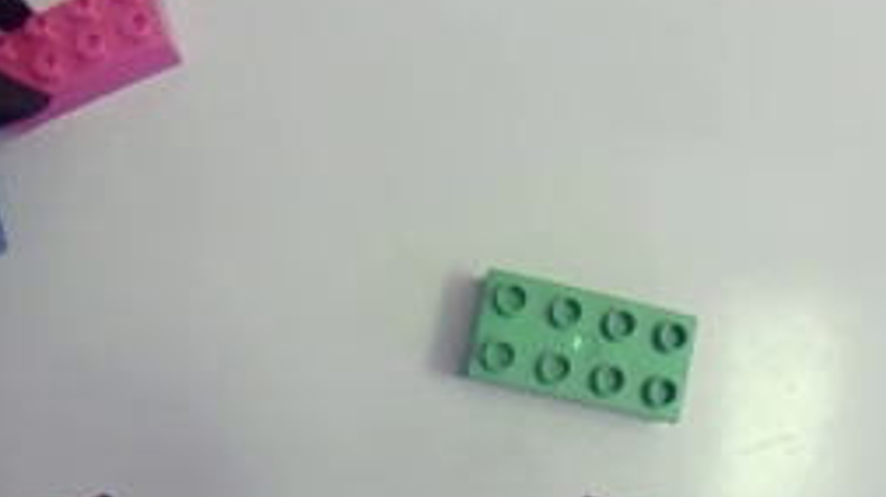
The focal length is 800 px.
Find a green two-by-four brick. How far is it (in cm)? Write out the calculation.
Pixel: (586, 341)
Endpoints: (569, 399), (594, 290)
Span in the image = √((594 − 569)² + (399 − 290)²) = 112 px
Physical span ≈ 3.1 cm
Distance = focal length × physical span / span in the image = 800 × 3.1 / 112 = 22.1 cm
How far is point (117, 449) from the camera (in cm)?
24.0
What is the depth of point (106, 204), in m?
0.249
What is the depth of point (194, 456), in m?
0.238
